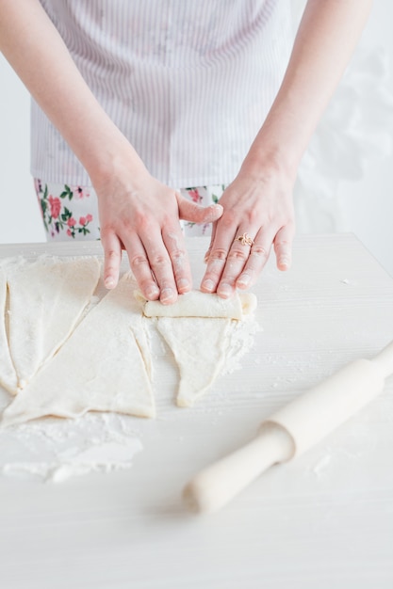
**Along whichever side is longest, how long is the rolled dough roll located at x=202, y=306?
[1] 0.07 m
[2] 0.03 m
[3] 0.27 m
[4] 0.13 m**
[4]

**From this vantage point, how far off is the triangle of dough located at x=45, y=307?
[1] 6.20 m
[2] 2.82 m
[3] 13.62 m
[4] 1.28 m**
[4]

